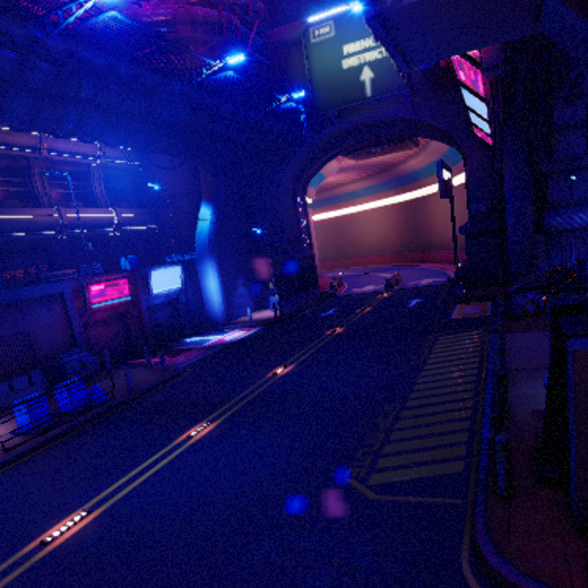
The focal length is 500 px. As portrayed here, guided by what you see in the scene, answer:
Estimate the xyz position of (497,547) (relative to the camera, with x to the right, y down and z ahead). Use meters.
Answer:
(2.90, 3.63, 6.71)

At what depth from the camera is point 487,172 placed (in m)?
33.7

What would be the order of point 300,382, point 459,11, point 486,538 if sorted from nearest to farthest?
point 486,538 → point 459,11 → point 300,382

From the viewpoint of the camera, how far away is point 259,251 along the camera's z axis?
40.2 metres

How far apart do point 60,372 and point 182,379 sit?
5671 millimetres

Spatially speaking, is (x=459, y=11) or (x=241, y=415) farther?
(x=241, y=415)

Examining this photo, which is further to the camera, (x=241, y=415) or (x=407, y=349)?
(x=407, y=349)

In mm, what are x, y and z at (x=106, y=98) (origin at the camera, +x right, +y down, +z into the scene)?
(-7178, -7244, 20649)

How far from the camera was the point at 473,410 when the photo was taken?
41.1 ft

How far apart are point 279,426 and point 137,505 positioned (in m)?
4.59

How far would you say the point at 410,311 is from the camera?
2922cm

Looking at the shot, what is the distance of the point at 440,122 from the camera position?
113ft

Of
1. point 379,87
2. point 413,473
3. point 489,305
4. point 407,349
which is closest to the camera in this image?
point 413,473

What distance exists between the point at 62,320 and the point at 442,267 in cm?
3821

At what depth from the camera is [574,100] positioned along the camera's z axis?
2850cm

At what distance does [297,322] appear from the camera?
31979 mm

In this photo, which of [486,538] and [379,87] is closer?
[486,538]

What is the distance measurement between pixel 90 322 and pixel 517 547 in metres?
24.7

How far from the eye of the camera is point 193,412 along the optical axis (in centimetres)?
1622

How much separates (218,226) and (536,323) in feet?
72.1

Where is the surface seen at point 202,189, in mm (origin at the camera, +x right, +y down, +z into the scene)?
(-6363, -6888, 36583)

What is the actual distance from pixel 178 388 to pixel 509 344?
1251 cm

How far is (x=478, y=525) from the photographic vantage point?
7301mm
